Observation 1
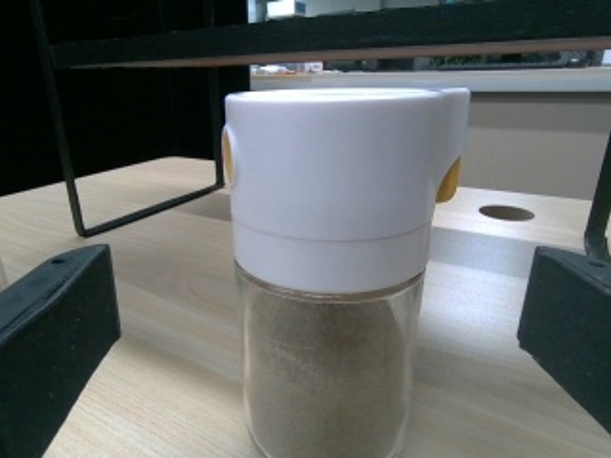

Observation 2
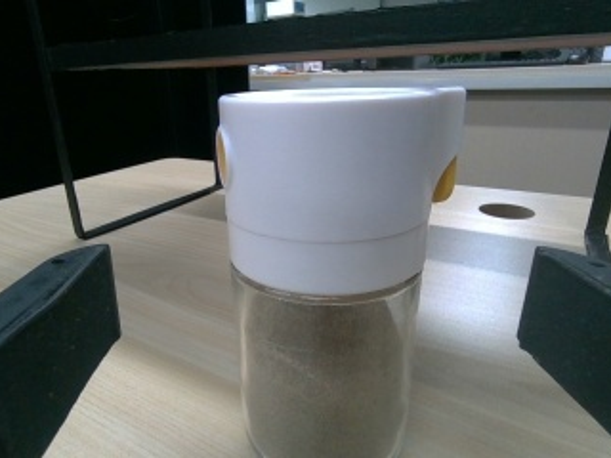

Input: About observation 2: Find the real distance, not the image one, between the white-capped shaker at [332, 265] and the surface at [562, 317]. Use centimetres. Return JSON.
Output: {"result_cm": 6}
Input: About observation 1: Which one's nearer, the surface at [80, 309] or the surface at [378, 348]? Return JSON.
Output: {"result": "surface at [80, 309]"}
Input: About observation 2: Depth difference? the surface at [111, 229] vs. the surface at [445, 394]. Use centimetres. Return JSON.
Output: {"result_cm": 21}
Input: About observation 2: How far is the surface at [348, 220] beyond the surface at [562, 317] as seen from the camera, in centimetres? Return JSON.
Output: {"result_cm": 4}
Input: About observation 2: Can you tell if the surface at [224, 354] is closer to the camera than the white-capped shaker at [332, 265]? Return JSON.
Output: {"result": false}
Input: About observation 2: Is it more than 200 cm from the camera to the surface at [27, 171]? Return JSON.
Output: {"result": false}
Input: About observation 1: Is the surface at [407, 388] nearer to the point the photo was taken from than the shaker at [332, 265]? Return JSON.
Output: {"result": false}
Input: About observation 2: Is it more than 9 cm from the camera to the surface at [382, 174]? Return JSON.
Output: {"result": true}
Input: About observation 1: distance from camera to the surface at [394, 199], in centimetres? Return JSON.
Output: {"result_cm": 12}
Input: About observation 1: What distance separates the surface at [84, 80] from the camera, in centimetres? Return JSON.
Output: {"result_cm": 114}
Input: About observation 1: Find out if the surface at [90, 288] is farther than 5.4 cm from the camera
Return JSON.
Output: {"result": true}
